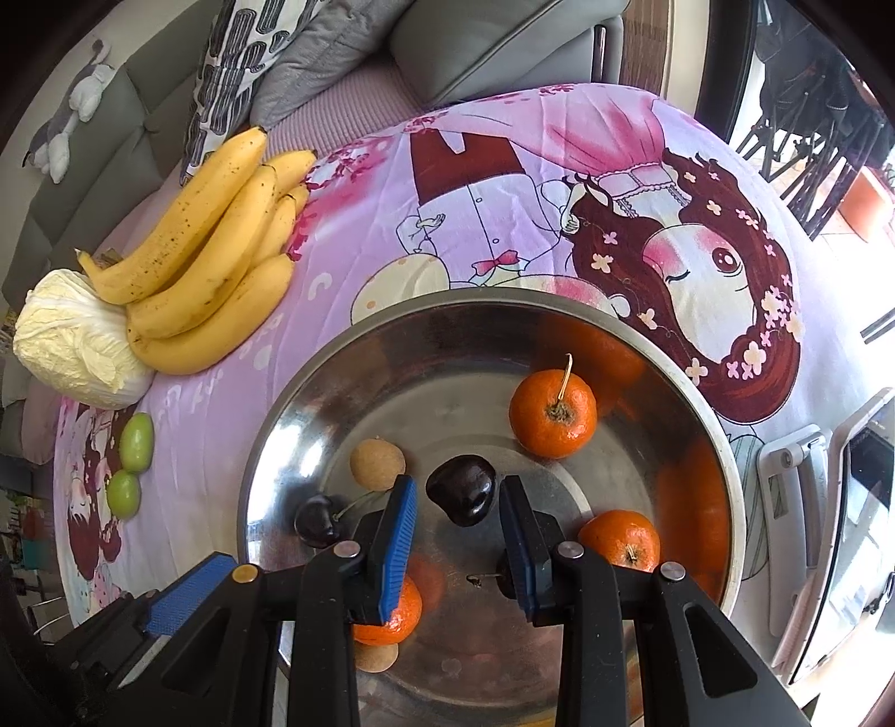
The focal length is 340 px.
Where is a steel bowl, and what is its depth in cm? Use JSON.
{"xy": [427, 374], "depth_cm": 17.5}
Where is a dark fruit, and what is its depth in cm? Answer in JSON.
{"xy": [461, 485], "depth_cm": 11.6}
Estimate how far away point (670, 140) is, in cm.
18.5
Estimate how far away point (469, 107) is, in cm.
25.4
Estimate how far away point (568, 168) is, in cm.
20.0
